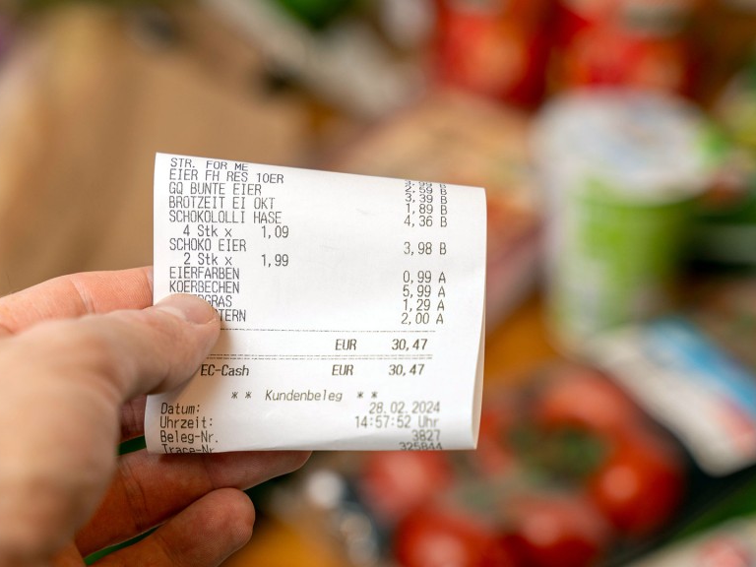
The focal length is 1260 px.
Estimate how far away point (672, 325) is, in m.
0.599
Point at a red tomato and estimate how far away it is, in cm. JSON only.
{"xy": [584, 403], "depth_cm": 57.2}
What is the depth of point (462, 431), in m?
0.377
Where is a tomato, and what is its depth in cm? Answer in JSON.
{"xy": [639, 483], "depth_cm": 53.5}
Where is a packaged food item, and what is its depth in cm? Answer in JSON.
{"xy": [616, 202], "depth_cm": 55.6}
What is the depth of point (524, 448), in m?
0.562
